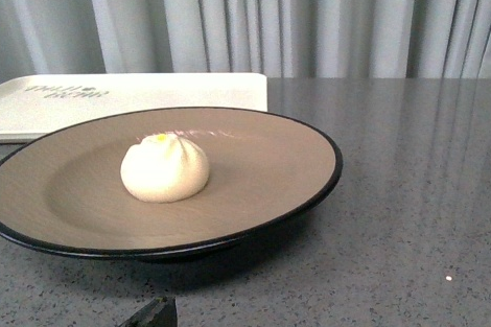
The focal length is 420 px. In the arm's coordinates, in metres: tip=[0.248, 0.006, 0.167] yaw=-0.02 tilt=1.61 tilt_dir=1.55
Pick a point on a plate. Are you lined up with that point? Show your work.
Plate: pixel (54, 197)
Where the gripper would land if lowered vertically: below the picture
Error right in the picture ≈ -0.163 m
Error up in the picture ≈ 0.155 m
Picture right, in the arm's axes = (cos(yaw), sin(yaw)) = (cos(-0.02), sin(-0.02)) = (1.000, -0.020)
Picture up, in the arm's axes = (-sin(yaw), cos(yaw)) = (0.020, 1.000)
Move = error right * picture right + error up * picture up = -0.163 * (1.000, -0.020) + 0.155 * (0.020, 1.000) = (-0.160, 0.158) m
Goal = tip + move = (0.248, 0.006) + (-0.160, 0.158) = (0.088, 0.164) m
Distance to move = sqrt((-0.160)^2 + 0.158^2) = 0.225 m
Lined up (within 0.02 m)? 0.225 >= 0.02, so no
